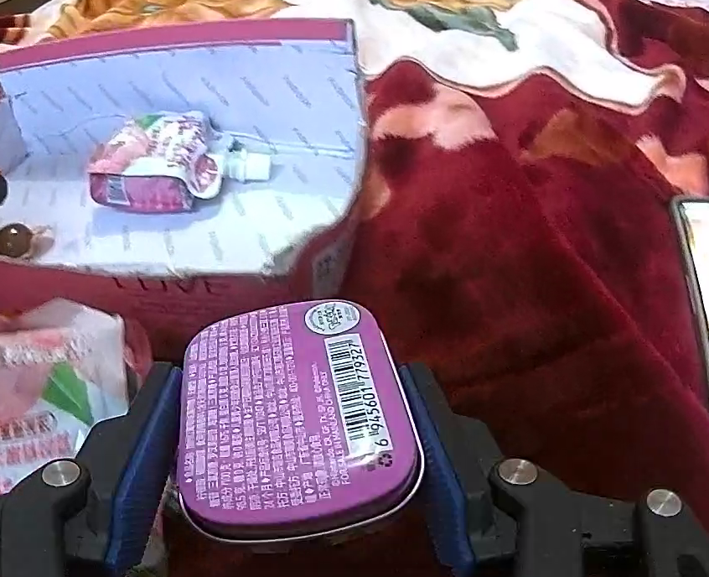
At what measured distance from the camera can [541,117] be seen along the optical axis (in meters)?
0.311

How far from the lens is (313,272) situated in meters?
0.176

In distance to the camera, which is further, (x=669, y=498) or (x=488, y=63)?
(x=488, y=63)

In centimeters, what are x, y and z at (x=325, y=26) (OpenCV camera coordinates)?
(-1.3, -13.5, 24.2)

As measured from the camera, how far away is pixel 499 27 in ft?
1.870

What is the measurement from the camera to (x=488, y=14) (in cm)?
59.9

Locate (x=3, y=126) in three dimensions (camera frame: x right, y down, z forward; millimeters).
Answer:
(-264, -119, 310)

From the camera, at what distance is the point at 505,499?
2.98 inches

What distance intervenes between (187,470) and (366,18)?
0.524 m

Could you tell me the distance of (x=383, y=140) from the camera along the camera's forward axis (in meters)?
0.284

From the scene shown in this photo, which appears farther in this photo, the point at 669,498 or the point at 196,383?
the point at 196,383

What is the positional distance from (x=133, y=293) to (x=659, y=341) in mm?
216

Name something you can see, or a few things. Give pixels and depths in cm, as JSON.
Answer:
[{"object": "purple tin", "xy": [298, 420], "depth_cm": 9.6}, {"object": "round brown sweet", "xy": [13, 240], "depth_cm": 24.0}, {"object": "box", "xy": [192, 294], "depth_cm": 16.5}, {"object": "dark red flowered blanket", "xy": [544, 215], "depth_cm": 18.8}]

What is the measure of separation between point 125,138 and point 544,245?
230mm

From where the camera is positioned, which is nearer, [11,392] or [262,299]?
[11,392]

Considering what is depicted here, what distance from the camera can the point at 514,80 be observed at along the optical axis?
404 mm

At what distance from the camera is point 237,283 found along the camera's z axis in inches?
6.31

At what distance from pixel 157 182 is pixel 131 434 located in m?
0.196
